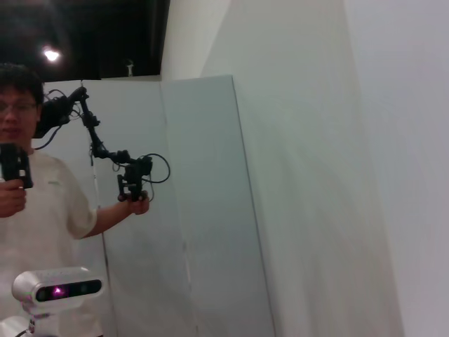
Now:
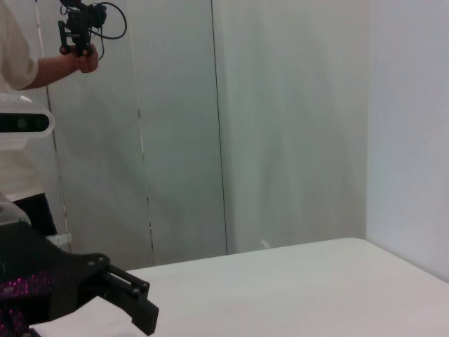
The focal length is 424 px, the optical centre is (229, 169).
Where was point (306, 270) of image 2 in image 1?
out of view
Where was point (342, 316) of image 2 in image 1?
out of view
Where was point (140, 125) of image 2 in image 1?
[186, 257]
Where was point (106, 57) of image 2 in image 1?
[156, 198]
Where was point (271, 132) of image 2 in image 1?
[309, 256]
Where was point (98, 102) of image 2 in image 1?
[147, 240]
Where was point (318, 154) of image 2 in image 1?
[356, 278]
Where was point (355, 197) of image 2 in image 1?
[399, 322]
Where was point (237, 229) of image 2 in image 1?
out of view
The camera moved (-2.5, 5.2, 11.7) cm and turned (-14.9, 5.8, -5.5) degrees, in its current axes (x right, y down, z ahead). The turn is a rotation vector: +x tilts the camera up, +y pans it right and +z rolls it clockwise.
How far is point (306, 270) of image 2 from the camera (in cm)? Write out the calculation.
Match in image 1: out of view, so can't triangulate
Depth by eye ≈ 66.1 cm
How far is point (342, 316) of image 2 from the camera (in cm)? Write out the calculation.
Match in image 1: out of view, so can't triangulate
Depth by eye ≈ 52.4 cm
